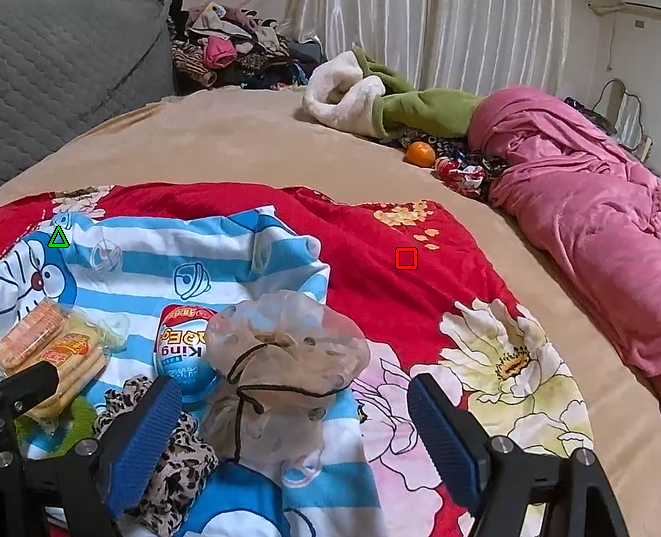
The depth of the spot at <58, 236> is 24 centimetres.
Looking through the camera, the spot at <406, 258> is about 31 centimetres away.
